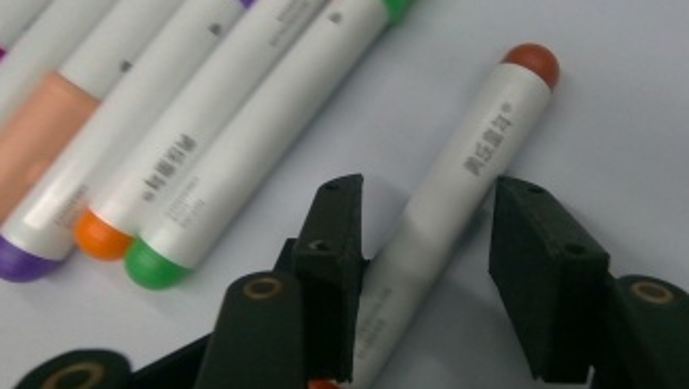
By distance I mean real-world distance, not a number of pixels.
pixel (203, 164) / pixel (105, 237) distance	3 centimetres
the red-capped white marker near (496, 132) camera depth	11 centimetres
depth of pixel (124, 13)	13 centimetres
pixel (105, 237) camera range	11 centimetres
